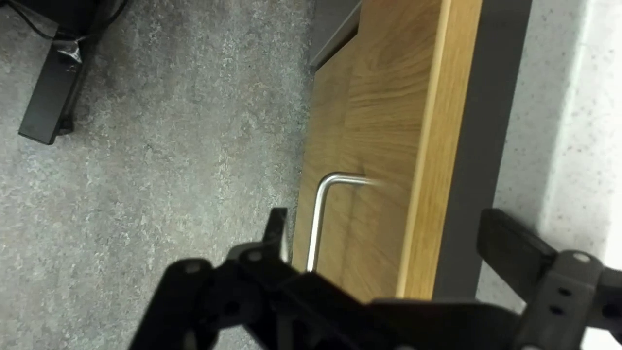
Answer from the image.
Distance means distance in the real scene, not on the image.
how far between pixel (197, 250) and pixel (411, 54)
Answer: 94.0 centimetres
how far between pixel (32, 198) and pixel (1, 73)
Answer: 31.4 centimetres
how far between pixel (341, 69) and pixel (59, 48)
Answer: 67.4 centimetres
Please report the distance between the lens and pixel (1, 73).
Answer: 87.2 centimetres
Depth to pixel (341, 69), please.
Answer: 61.4 centimetres
